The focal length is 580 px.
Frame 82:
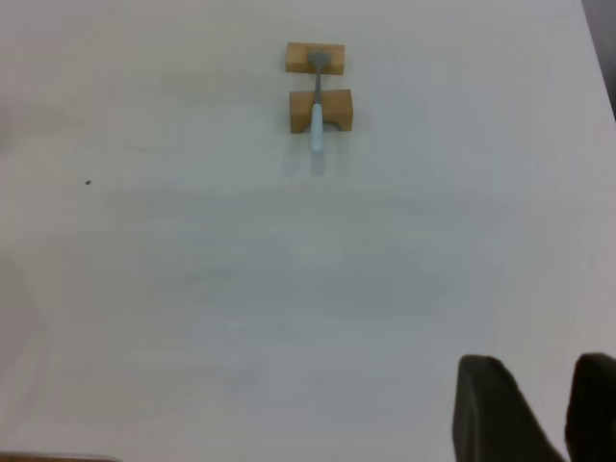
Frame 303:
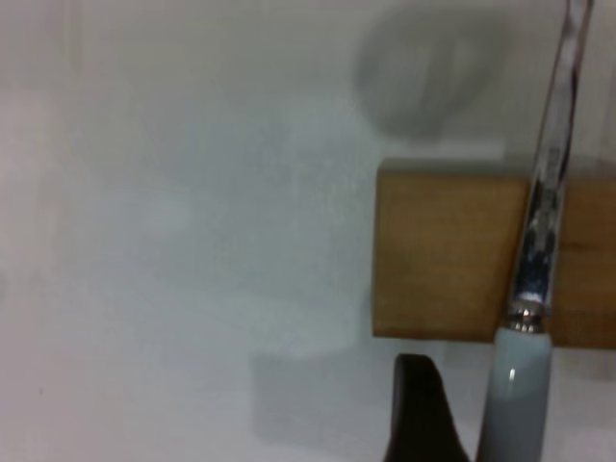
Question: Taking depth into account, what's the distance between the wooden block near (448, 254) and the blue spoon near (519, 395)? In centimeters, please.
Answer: approx. 3.1 cm

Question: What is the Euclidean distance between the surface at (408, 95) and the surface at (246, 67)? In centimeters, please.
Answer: approx. 4.0 cm

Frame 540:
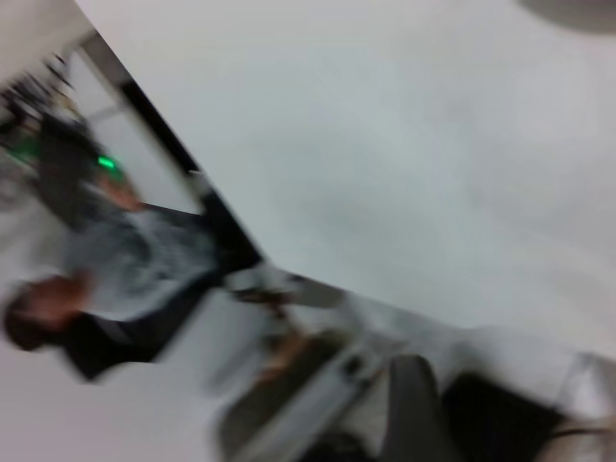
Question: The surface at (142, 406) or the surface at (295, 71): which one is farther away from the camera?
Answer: the surface at (142, 406)

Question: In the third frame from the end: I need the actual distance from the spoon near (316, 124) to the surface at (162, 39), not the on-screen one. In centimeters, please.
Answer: approx. 21.5 cm

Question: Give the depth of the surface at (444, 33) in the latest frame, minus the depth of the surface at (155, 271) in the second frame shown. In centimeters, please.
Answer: 18.3 cm

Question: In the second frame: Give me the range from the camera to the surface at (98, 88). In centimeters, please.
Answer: approx. 14.9 cm

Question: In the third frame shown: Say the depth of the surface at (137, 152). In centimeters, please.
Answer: approx. 156.0 cm

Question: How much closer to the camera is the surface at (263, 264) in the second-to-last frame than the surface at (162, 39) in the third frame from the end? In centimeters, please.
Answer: 48.7 cm

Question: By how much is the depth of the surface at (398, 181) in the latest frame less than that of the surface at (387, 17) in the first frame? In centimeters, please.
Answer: 18.4 cm

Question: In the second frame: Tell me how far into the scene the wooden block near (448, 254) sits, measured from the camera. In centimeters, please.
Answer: approx. 12.2 cm

